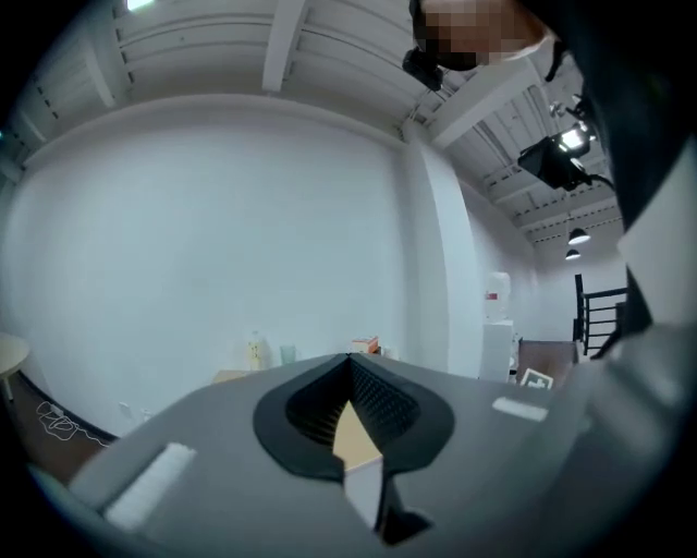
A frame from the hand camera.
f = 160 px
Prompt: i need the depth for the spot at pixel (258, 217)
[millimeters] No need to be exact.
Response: about 823 millimeters

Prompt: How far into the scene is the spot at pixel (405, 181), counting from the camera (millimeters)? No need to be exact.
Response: about 1388 millimeters

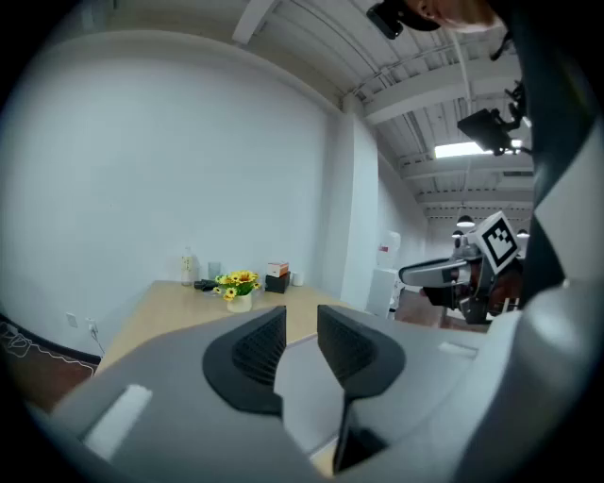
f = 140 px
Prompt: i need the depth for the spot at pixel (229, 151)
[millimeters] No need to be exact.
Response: about 797 millimeters

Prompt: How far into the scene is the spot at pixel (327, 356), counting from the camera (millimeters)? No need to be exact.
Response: about 98 millimeters

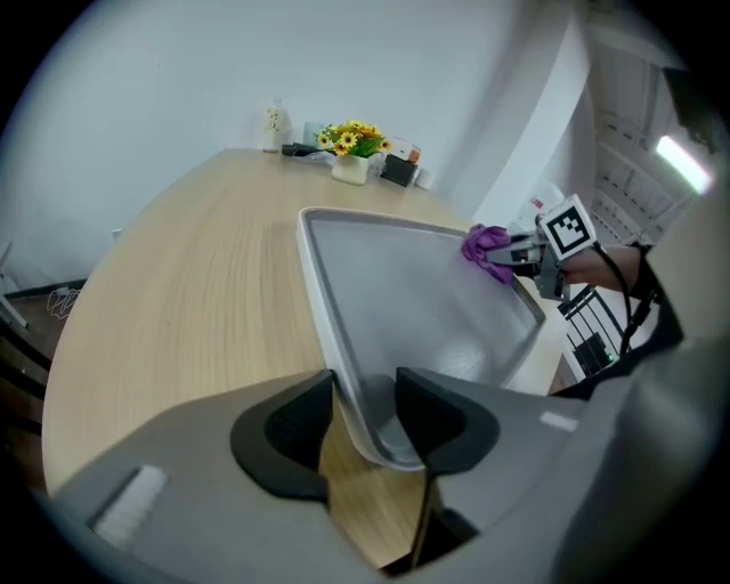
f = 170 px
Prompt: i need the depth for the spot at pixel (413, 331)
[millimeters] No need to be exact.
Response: about 143 millimeters

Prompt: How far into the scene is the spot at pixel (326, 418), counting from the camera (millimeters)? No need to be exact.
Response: about 83 millimeters

